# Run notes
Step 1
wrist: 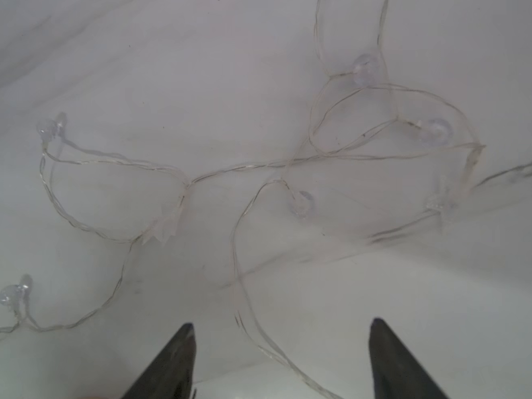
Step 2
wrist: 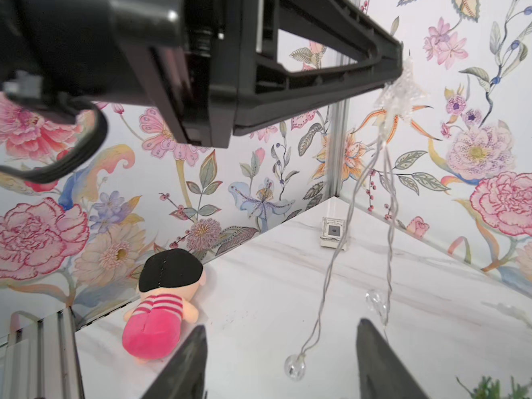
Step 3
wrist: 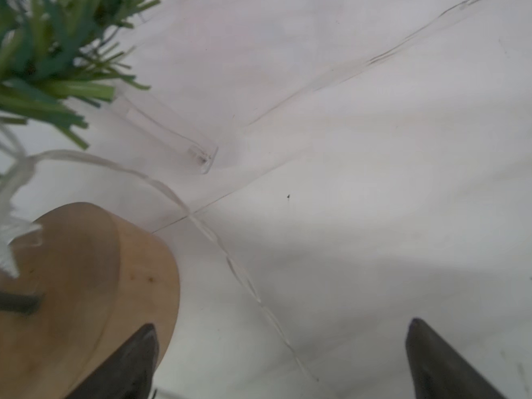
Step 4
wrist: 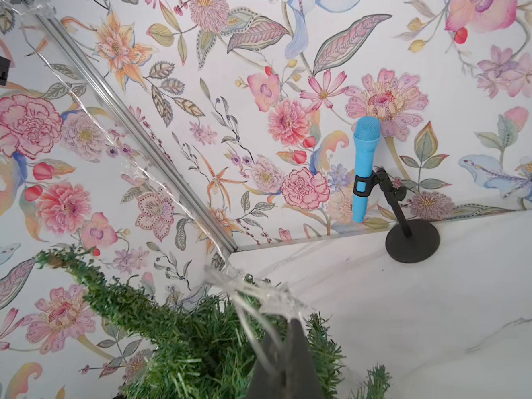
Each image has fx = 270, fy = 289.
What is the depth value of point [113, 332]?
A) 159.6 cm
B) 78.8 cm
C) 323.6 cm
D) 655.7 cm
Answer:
B
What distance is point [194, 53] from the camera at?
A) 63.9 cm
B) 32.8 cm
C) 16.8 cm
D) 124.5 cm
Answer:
A
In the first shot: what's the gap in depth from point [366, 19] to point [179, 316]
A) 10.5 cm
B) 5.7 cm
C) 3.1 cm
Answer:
C
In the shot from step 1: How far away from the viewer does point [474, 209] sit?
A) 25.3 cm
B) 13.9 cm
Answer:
B
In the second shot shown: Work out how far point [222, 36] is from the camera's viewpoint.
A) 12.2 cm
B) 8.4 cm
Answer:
B
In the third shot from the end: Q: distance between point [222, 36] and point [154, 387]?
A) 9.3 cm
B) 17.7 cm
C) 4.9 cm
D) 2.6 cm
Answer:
A
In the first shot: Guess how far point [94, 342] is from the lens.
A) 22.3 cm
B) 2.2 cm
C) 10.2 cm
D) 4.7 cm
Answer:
A
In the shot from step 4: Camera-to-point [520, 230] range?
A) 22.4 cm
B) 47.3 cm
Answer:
B
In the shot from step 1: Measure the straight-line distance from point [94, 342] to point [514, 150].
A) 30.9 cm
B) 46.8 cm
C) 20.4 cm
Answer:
A
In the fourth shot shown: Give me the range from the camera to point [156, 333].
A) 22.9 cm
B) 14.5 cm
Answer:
A
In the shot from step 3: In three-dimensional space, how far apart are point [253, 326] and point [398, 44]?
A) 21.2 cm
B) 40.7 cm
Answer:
A
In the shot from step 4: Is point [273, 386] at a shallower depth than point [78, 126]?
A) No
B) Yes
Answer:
B
